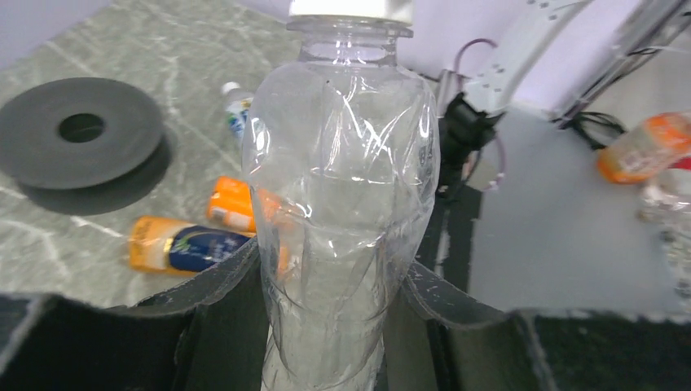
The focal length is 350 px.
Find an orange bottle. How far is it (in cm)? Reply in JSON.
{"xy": [653, 146], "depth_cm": 66.6}
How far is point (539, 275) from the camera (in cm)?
57.4
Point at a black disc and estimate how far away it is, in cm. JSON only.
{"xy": [82, 128], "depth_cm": 48.5}
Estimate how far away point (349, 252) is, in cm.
9.0
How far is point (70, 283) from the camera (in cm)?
41.9
